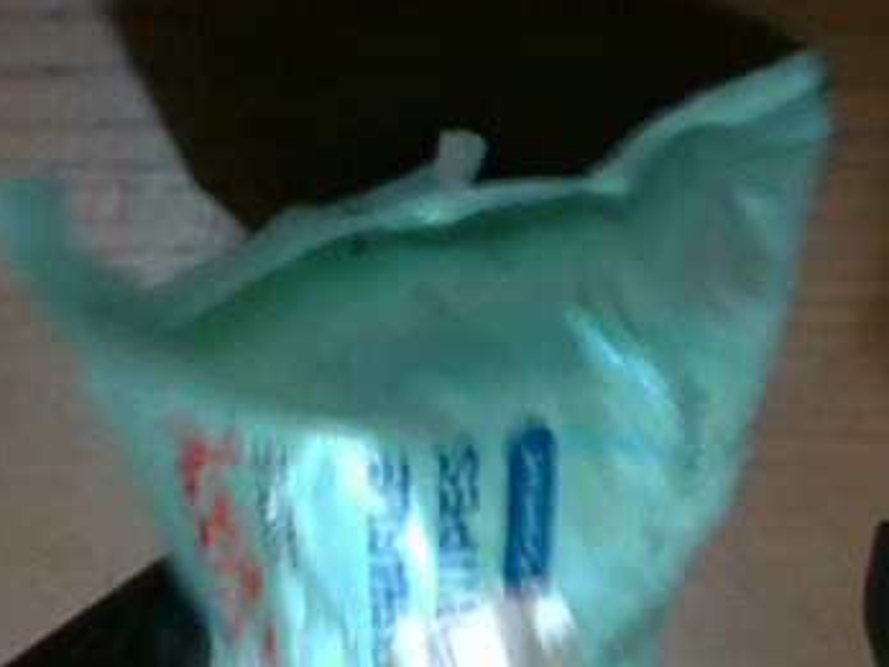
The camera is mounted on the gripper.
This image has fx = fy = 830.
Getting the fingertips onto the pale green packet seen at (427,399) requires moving 0.7 centimetres left, 3.3 centimetres up and 0.9 centimetres back.
